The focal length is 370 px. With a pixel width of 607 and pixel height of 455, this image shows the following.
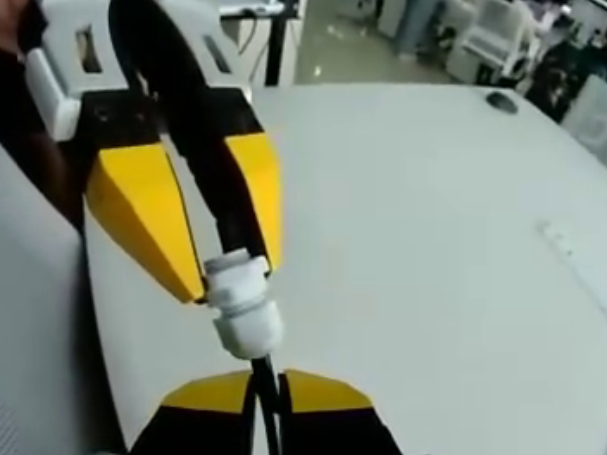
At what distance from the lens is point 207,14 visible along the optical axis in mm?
138

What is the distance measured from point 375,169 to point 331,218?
0.422ft

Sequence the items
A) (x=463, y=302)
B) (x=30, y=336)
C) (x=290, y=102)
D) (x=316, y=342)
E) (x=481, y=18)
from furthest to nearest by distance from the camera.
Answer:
(x=481, y=18)
(x=290, y=102)
(x=463, y=302)
(x=316, y=342)
(x=30, y=336)

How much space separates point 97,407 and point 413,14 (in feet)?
12.310

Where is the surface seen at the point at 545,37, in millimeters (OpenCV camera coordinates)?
(2436, -1729, 2603)

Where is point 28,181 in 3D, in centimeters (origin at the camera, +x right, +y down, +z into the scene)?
(-24.1, -3.6, 25.3)

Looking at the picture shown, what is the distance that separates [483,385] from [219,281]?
0.307 metres

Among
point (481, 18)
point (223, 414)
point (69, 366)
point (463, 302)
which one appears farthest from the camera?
point (481, 18)

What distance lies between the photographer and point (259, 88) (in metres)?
0.605

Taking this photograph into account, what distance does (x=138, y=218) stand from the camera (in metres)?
0.089

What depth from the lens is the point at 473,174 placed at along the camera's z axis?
54.8 cm

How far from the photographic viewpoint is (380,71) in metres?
2.965

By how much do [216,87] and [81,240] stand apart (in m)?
0.281

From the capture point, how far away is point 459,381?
0.961 feet

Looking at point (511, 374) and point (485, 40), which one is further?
point (485, 40)

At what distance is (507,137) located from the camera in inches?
27.82

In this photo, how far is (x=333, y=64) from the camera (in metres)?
2.858

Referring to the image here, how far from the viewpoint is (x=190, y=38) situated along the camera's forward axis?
12.6cm

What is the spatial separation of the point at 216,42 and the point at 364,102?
55.7 centimetres

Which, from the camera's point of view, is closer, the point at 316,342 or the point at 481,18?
the point at 316,342

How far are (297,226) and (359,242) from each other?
0.227 ft

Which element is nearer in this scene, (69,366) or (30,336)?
(30,336)

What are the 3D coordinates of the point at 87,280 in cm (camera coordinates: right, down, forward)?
(-20.1, 5.4, 29.9)
